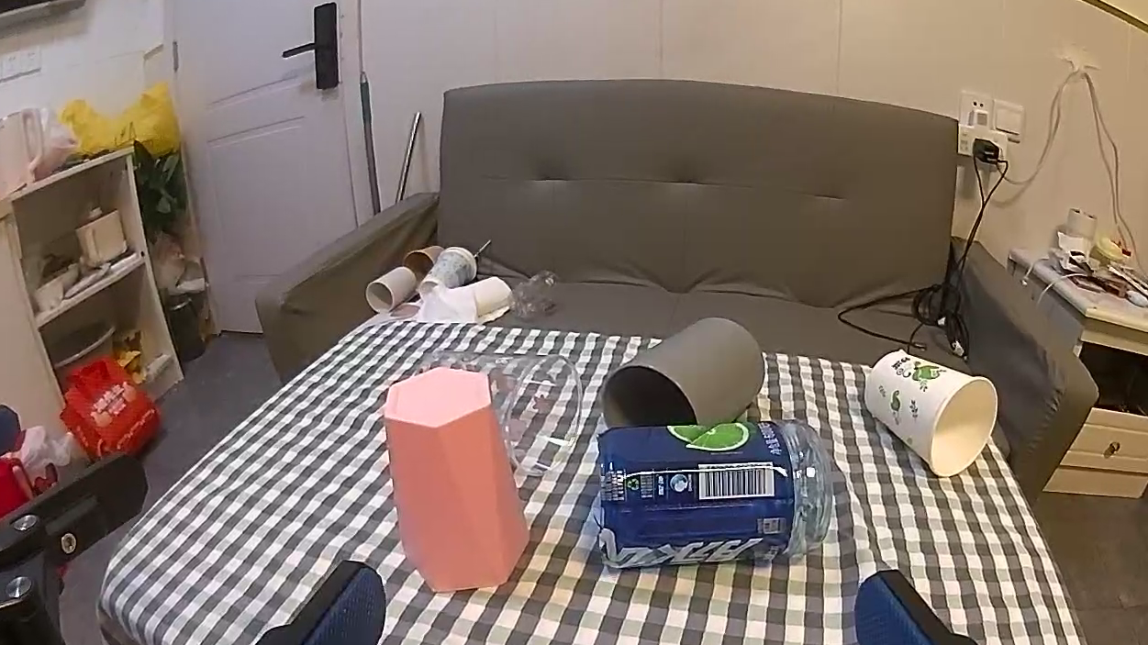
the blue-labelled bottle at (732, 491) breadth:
6.4 cm
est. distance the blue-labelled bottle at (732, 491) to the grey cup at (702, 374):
9.7 cm
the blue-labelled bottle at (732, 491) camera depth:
24.8 cm
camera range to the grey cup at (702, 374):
32.7 cm
